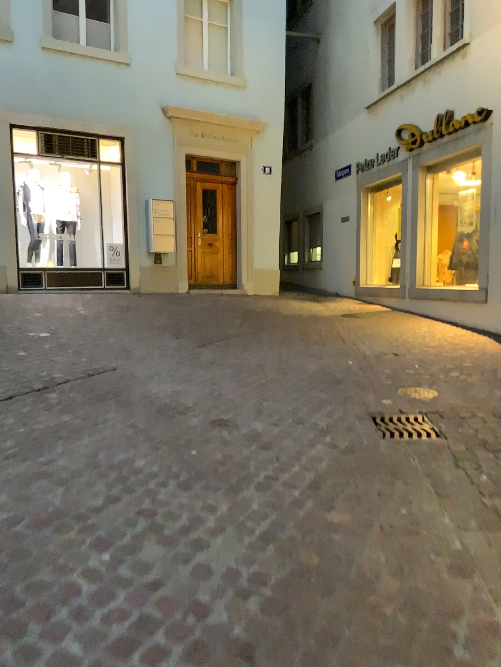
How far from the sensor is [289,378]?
4758 millimetres

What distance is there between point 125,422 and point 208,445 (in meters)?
0.61

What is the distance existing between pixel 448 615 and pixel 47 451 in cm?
207

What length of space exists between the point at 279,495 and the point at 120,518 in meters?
0.73

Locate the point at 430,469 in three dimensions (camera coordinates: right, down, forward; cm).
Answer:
(95, 75, 291)

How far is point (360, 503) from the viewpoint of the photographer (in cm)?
253

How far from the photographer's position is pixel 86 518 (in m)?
2.27

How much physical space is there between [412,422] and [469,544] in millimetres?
1467

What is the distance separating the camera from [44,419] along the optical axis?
3.38 m

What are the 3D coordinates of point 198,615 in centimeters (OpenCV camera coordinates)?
(-16, 92, 175)

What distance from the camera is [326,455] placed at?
305 cm

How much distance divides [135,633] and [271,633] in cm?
41

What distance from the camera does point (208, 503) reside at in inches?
97.3

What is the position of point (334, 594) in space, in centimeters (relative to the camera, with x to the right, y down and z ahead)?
(29, 91, 188)

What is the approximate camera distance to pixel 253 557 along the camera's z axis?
81.0 inches

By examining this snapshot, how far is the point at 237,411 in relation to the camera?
147 inches

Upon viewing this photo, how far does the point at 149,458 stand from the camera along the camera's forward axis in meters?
2.91
